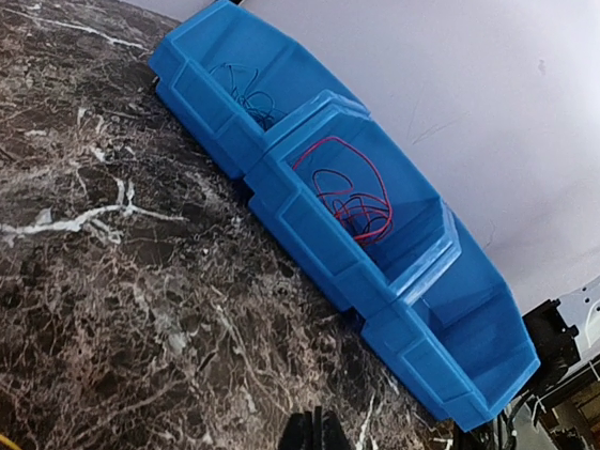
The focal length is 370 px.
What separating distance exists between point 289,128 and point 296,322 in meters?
0.148

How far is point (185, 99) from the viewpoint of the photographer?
298 millimetres

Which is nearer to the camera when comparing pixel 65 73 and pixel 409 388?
pixel 65 73

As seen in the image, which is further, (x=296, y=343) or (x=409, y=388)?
(x=409, y=388)

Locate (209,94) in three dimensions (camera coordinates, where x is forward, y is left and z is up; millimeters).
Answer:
(289, 76, 110)

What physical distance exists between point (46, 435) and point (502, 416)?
516mm

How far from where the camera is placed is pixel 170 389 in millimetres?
154

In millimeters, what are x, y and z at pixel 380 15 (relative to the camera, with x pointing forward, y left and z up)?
(557, -138, 364)

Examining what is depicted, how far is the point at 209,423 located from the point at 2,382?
97 millimetres

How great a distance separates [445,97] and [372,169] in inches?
8.50

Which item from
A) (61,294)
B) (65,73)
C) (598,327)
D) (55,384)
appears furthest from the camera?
(598,327)

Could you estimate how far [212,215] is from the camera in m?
0.273

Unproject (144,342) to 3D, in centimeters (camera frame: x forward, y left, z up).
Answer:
(16.1, 7.5, -5.7)

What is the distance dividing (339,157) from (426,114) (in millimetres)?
204

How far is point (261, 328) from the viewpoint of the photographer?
230 mm

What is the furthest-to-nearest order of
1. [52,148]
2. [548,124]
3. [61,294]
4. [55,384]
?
[548,124] → [52,148] → [61,294] → [55,384]

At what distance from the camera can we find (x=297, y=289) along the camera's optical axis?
0.956ft

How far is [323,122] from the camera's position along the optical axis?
0.287m

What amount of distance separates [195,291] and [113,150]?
0.387 ft

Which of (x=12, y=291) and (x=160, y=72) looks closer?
(x=12, y=291)

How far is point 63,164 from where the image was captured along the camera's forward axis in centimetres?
19.0

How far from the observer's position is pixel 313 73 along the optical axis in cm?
47.3

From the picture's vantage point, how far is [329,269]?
28.8cm
